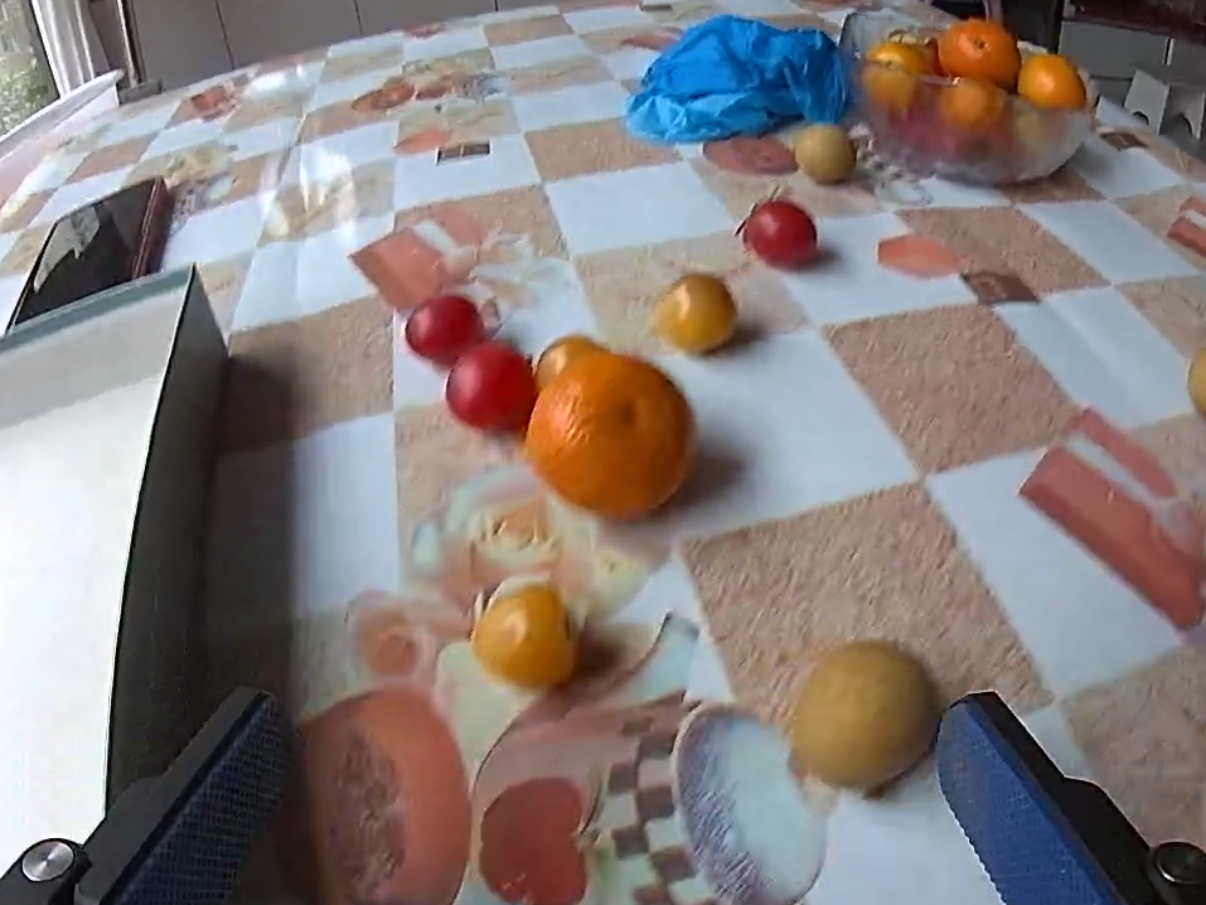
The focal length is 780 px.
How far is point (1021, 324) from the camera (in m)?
0.229
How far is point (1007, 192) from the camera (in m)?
0.299
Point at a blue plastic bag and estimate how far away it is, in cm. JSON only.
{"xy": [734, 73], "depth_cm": 33.0}
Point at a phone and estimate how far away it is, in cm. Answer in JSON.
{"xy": [103, 245], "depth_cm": 31.2}
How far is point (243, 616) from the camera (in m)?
0.169
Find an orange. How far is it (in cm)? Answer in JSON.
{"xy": [615, 426], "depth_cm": 16.5}
